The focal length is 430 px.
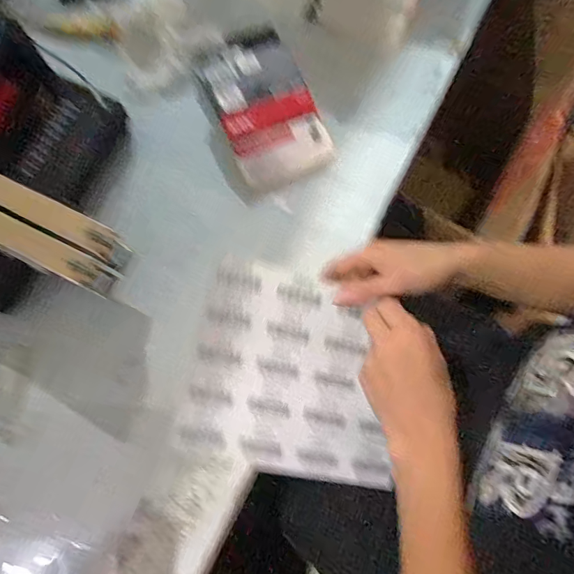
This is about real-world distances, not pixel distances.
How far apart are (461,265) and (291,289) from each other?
15.1cm

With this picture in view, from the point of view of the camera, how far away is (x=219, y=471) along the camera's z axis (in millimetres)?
419

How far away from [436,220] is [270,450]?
363mm

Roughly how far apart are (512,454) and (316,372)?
20.1 cm

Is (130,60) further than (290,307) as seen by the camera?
Yes

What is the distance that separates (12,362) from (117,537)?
20.4 cm

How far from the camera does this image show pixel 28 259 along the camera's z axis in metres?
0.37

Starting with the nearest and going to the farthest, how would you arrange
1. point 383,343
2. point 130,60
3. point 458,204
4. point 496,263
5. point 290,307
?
point 383,343 → point 496,263 → point 290,307 → point 130,60 → point 458,204

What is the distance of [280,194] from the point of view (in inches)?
19.45

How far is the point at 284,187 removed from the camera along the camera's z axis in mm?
493

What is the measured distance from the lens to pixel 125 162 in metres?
0.49

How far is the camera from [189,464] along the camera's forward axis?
41.6 centimetres

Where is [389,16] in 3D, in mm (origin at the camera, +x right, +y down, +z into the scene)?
(120, -318, 518)

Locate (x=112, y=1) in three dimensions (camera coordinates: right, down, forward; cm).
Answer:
(-22.1, -36.1, 53.8)

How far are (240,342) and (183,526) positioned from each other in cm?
18.2

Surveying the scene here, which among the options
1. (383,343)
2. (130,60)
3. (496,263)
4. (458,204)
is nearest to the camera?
(383,343)

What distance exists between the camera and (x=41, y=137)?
0.45 metres

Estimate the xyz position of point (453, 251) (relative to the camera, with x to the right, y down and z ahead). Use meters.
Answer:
(0.143, -0.030, 0.381)

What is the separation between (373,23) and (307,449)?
19.64 inches

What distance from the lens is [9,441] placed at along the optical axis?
16.43 inches

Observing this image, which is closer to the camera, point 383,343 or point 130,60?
point 383,343

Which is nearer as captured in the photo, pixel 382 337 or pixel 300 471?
pixel 382 337

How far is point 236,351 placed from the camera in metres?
0.43
